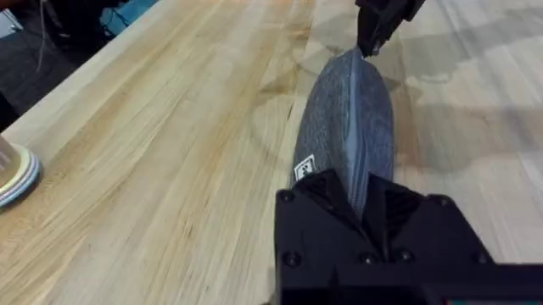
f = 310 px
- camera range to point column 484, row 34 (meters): 0.472
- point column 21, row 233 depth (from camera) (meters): 0.256
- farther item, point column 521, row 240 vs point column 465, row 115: point column 465, row 115
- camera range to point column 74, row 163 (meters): 0.310
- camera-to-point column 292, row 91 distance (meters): 0.385
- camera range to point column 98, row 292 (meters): 0.220
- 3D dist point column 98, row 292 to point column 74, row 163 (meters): 0.147
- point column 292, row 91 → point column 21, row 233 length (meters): 0.304
